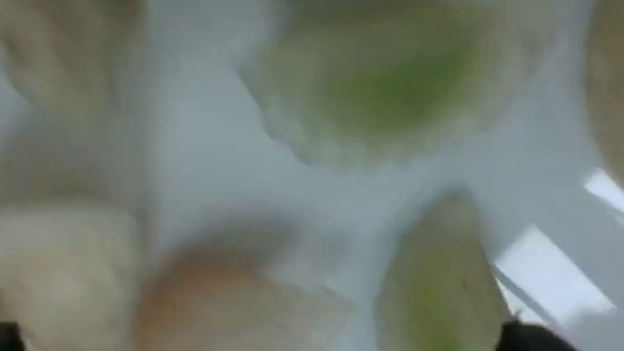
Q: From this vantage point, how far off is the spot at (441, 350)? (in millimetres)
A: 195
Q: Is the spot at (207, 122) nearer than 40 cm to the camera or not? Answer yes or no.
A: yes
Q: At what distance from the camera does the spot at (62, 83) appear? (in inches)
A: 6.0
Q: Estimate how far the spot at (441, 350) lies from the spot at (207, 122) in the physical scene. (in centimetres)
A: 6.3
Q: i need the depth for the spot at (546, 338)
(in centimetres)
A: 11.2
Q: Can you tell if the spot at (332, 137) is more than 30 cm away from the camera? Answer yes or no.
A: no
